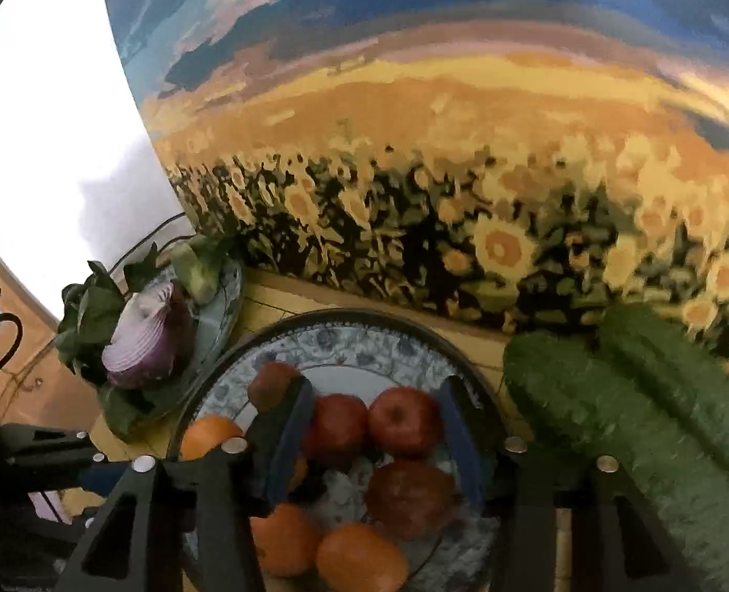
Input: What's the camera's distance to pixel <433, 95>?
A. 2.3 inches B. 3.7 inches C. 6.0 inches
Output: B
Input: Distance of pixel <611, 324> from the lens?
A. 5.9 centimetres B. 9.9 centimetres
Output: B
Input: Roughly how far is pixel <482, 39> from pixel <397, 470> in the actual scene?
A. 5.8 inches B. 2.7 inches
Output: A
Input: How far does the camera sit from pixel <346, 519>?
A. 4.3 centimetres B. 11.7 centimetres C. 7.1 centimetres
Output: B
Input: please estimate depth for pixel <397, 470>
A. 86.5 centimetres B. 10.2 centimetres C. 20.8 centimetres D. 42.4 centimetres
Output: B
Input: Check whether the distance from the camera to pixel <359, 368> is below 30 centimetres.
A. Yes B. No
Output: A
